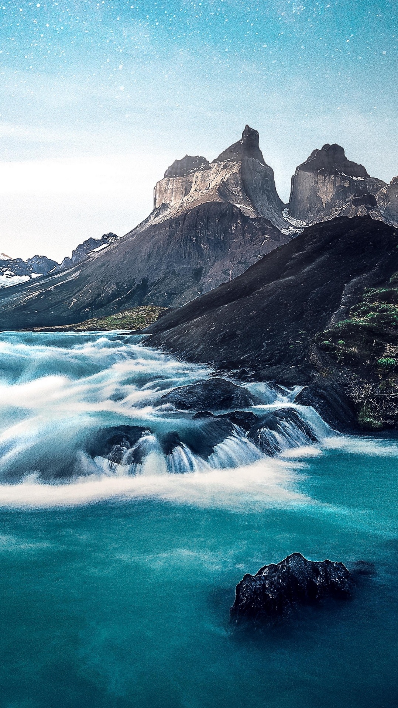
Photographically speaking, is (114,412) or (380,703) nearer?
(380,703)

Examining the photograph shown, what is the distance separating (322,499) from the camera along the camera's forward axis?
36.4 feet

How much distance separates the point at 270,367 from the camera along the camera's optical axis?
2217cm

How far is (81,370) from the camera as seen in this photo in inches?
1023

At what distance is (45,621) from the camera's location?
21.6 ft

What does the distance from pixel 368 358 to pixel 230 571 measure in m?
14.7

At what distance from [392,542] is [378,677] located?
12.1 feet

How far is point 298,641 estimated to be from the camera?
5902 mm

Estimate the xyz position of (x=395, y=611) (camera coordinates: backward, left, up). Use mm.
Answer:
(-6461, -2998, -3925)

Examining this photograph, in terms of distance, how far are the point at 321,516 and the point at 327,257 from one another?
2461 centimetres

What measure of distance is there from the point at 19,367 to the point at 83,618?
21.3m

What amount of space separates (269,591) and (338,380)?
14.0 m

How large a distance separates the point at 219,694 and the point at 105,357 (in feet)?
81.1

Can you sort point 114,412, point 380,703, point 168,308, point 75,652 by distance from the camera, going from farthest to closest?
point 168,308 > point 114,412 > point 75,652 > point 380,703

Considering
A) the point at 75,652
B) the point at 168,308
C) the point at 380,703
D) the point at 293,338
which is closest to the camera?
the point at 380,703

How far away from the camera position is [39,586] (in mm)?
7492

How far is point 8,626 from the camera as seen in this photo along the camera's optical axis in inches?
255

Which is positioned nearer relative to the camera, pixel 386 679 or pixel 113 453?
pixel 386 679

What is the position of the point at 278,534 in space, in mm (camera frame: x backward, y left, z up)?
(-9195, -1731, -3907)

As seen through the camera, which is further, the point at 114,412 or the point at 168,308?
the point at 168,308

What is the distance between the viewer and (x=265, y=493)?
11445mm

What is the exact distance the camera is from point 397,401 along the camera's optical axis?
17.6 m

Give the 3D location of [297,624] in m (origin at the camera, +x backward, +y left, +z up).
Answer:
(-6.15, -1.42, -3.91)
